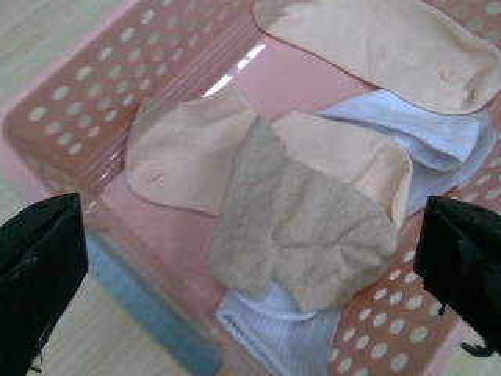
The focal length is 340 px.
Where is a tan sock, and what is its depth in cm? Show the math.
Pixel: (302, 232)
Endpoints: (249, 292), (333, 177)
Apparent span = sqrt((333 - 249)**2 + (292 - 177)**2) = 142 px
Real span ~ 8.3 cm
Distance from the camera = focal length * real span / apparent span = 340 * 8.3 / 142 = 19.9 cm
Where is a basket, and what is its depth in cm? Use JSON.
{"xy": [169, 47], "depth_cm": 21.4}
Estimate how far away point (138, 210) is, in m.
0.22
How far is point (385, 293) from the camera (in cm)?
19.5
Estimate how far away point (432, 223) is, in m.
0.08
